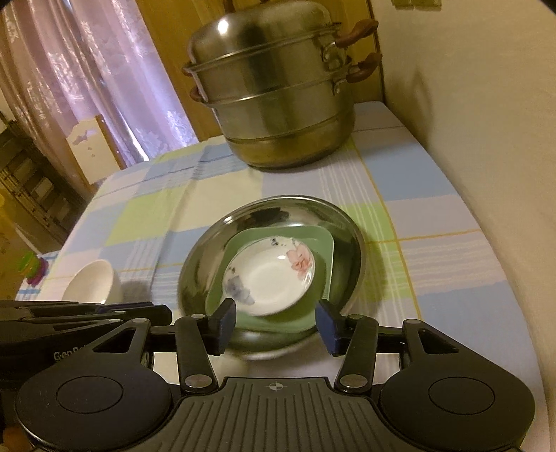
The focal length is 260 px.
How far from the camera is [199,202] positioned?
0.469 m

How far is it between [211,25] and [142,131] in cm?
147.0

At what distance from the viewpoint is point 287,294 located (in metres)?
0.275

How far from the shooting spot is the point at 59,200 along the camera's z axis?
1.760 metres

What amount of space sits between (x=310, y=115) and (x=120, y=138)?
155.7cm

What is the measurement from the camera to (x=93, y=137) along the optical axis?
1.217m

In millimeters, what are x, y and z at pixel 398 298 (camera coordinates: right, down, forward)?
(124, 72, 243)

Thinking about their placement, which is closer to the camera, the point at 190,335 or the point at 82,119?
the point at 190,335

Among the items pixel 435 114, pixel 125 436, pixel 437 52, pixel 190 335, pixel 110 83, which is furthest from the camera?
pixel 110 83

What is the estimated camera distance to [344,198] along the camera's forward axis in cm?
36.9

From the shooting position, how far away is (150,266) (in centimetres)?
38.4

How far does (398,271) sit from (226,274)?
19.6cm

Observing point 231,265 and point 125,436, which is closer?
point 125,436

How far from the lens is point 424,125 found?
400mm

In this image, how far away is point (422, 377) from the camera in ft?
0.170

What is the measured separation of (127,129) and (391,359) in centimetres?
185.8

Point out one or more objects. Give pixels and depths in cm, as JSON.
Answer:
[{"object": "steel bowl", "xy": [351, 230], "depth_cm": 27.9}, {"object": "curtain", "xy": [99, 67], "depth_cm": 114.8}, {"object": "white bowl", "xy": [92, 283], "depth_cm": 33.5}, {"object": "green square plate", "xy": [326, 244], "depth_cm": 30.5}, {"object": "small white floral dish", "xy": [269, 276], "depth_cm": 30.2}, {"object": "tall stacked steel steamer pot", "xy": [276, 96], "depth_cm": 35.3}]

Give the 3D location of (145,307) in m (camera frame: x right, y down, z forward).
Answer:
(-0.096, 0.058, 0.168)
